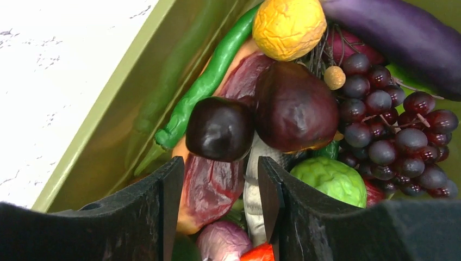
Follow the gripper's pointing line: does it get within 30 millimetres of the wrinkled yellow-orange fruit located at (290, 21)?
no
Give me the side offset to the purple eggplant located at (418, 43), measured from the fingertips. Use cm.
16.2 centimetres to the right to line up with the purple eggplant located at (418, 43).
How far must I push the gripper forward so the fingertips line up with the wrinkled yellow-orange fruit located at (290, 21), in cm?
Approx. 10.2 centimetres.
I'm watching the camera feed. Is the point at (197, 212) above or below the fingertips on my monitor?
In the 2D image, the point at (197, 212) is below the fingertips.
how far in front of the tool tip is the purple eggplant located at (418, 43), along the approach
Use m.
That'd be 0.097 metres.
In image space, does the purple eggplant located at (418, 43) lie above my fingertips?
Yes.
